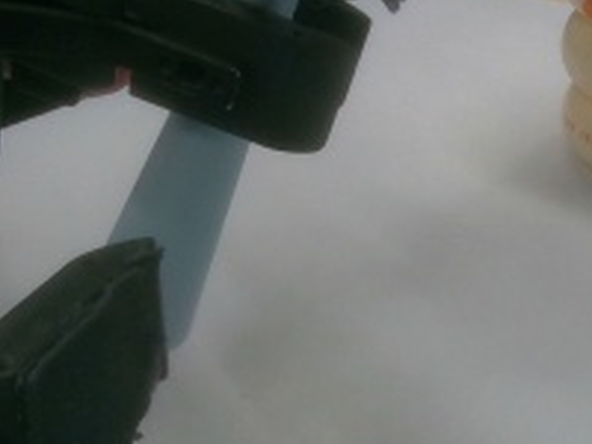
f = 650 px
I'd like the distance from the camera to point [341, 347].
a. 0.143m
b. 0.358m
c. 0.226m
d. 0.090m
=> c
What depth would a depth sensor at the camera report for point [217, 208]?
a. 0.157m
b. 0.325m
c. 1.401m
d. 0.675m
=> a
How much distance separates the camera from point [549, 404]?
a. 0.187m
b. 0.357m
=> a
